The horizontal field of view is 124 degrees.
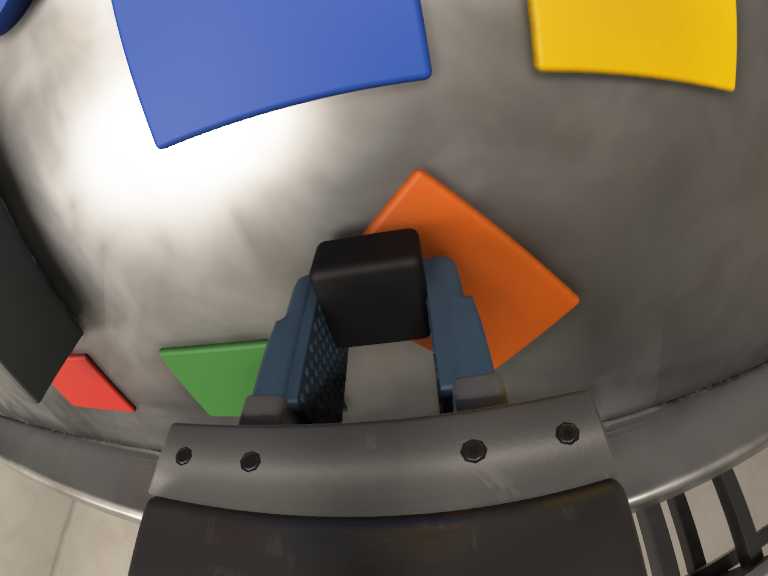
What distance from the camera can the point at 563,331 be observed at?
150 mm

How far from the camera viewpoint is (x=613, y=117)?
3.57 inches

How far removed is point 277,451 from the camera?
2.49 inches

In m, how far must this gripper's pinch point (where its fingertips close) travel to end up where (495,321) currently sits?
0.047

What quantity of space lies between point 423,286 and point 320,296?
3.1 centimetres

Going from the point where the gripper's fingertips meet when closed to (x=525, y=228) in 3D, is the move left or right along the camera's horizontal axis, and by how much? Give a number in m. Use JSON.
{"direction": "right", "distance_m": 0.051}

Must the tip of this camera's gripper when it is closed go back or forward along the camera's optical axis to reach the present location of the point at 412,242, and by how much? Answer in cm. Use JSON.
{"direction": "back", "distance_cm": 2.7}

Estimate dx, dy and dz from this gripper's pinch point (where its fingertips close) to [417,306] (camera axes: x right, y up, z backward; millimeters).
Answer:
(11, 1, 23)

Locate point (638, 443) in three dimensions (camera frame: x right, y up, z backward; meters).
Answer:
(0.171, -0.104, -0.180)

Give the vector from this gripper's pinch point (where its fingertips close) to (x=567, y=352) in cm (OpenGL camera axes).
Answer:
(9.2, -2.6, -2.9)

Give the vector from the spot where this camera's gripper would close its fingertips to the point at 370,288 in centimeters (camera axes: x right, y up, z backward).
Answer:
(-0.3, 0.6, 2.7)

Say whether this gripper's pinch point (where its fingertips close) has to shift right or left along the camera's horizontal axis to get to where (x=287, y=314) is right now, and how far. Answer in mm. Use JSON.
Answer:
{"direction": "left", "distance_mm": 29}

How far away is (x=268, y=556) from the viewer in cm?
4.6

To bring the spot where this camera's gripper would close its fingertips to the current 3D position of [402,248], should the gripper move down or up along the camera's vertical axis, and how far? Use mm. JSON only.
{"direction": "up", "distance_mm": 18}

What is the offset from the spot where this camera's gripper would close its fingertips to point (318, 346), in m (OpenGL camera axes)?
(-0.019, -0.011, 0.027)

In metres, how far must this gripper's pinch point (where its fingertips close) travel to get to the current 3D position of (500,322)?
0.050

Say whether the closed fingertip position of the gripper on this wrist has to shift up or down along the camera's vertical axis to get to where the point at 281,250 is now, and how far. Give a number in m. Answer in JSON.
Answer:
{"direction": "up", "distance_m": 0.020}

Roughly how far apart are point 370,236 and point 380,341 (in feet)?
0.114

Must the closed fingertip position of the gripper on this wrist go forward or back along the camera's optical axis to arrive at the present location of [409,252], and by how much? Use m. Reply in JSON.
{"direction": "back", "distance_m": 0.031}
